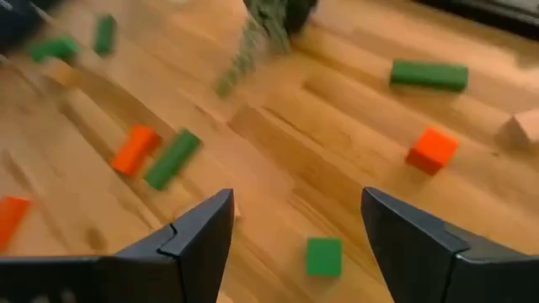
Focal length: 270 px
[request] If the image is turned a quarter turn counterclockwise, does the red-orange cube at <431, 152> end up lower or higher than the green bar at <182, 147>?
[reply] higher
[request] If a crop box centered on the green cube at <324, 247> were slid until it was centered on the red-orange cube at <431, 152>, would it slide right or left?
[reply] right
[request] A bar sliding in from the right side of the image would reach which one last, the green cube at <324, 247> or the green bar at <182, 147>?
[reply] the green bar
